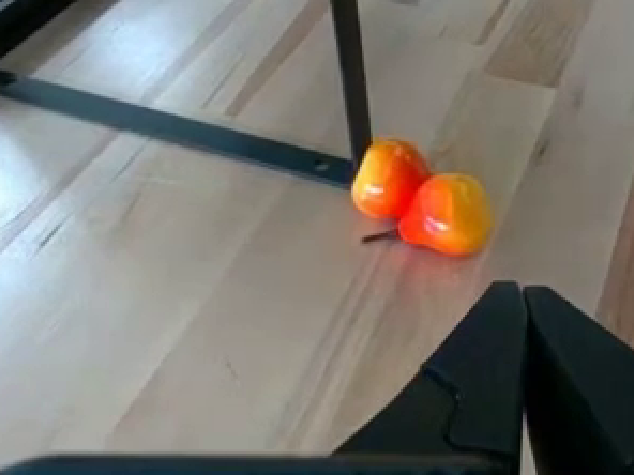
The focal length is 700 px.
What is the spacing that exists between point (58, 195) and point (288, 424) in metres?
0.150

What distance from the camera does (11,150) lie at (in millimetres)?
337

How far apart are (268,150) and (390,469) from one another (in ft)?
0.921

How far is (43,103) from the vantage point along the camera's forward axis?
355 mm

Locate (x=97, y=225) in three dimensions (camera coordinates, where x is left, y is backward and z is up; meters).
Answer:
(0.085, -0.299, 0.005)

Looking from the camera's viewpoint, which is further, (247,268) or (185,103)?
(185,103)

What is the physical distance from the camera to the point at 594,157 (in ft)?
0.916

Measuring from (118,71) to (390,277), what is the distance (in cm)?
19.2

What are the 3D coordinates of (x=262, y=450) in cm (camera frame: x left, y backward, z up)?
(1.6, -22.5, -6.6)

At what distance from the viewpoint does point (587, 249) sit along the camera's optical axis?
25.0 cm

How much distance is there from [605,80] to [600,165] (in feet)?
0.192

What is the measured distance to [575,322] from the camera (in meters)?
0.086

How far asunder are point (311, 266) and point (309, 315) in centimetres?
2.2

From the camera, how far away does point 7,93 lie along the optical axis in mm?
363

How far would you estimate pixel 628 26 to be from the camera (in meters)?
0.334

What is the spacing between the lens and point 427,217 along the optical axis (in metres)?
0.246

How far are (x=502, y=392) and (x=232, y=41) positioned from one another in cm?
33.0

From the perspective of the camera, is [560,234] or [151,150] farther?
[151,150]

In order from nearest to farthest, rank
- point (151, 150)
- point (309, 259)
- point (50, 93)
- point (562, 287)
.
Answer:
1. point (562, 287)
2. point (309, 259)
3. point (151, 150)
4. point (50, 93)

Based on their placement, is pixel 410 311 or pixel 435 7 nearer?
pixel 410 311

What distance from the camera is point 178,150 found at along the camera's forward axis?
1.054 ft

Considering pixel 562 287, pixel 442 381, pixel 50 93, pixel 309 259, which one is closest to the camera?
pixel 442 381

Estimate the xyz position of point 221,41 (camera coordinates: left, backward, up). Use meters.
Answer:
(0.048, -0.372, 0.102)
